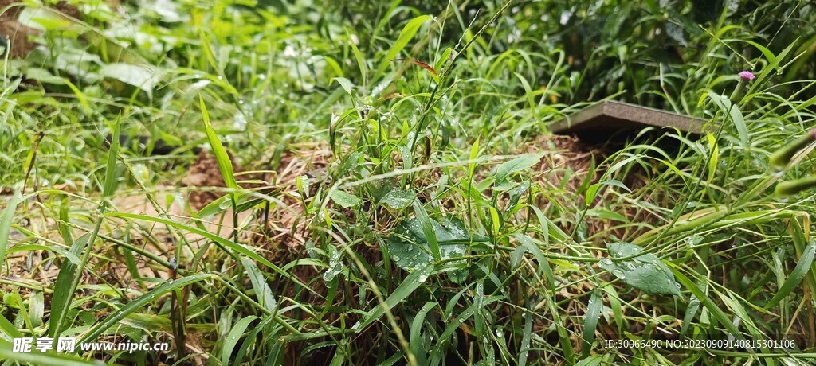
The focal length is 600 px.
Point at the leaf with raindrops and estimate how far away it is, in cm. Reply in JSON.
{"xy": [640, 269], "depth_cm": 56.2}
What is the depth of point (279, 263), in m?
0.703
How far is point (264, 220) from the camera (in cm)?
70.9
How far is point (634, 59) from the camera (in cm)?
108.5
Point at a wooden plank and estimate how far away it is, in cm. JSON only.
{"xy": [623, 120], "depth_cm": 86.6}
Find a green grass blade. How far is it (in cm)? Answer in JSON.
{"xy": [217, 239], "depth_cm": 55.6}
